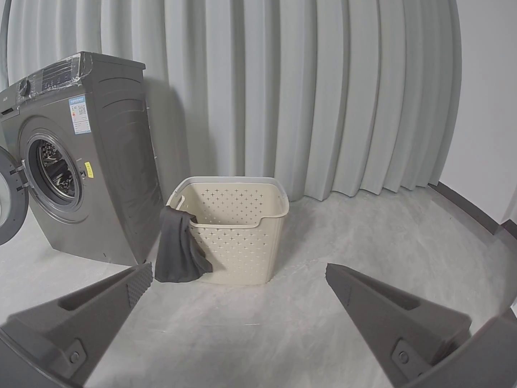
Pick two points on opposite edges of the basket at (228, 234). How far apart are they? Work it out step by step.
True size ≈ 42.1 cm
Opposite edges: (228, 177), (228, 284)
Size in the image = 284 − 177 = 107 px
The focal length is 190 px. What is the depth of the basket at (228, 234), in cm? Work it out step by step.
Depth = focal length × true size ÷ size in the image = 190 × 42.1 ÷ 107 = 74.8 cm
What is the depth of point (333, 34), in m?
0.780
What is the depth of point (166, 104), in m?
0.970
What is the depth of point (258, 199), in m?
0.762
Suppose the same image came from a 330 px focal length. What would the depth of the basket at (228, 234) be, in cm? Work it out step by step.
Depth = focal length × true size ÷ size in the image = 330 × 42.1 ÷ 107 = 129.8 cm
